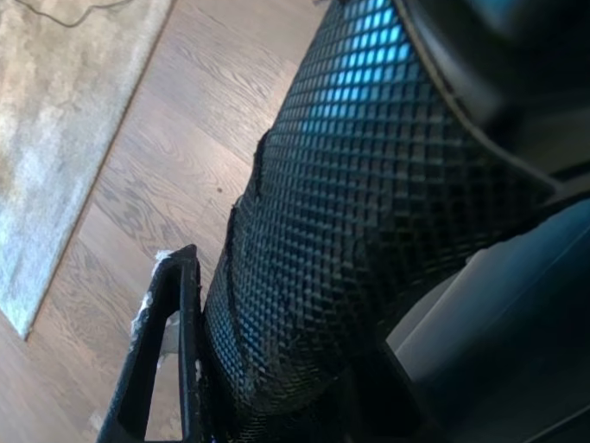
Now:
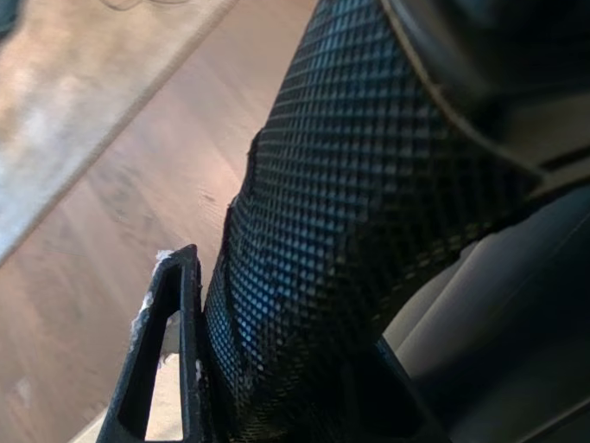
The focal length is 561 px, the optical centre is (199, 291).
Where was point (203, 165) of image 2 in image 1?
[203, 158]
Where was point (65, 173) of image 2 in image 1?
[72, 204]
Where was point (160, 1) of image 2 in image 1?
[111, 5]
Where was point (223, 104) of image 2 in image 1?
[204, 90]
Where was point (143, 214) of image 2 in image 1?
[159, 222]
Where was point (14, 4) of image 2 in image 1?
out of view
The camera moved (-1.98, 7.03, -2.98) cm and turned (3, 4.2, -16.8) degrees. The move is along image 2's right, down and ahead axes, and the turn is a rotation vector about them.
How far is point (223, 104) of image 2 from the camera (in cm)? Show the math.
Same point in image 1: (204, 90)
Lens distortion: small
Without the rotation = (204, 90) rotated by (-3, -4.2, 16.8) degrees = (216, 126)
Parallax in y = 126 - 104 = 22 px
Pixels from centre = 126 - 291 = -165 px
Depth = (focal length · move down - pixels from centre · move ahead) / parallax = (561 · 7.03 - (-165) · (-2.98)) / 22 = (3943.83 - 491.7) / 22 = 3452.13 / 22 = 156.9 cm
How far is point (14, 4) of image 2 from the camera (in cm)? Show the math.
Same point in image 1: out of view, so can't triangulate
Depth ≈ 222.6 cm
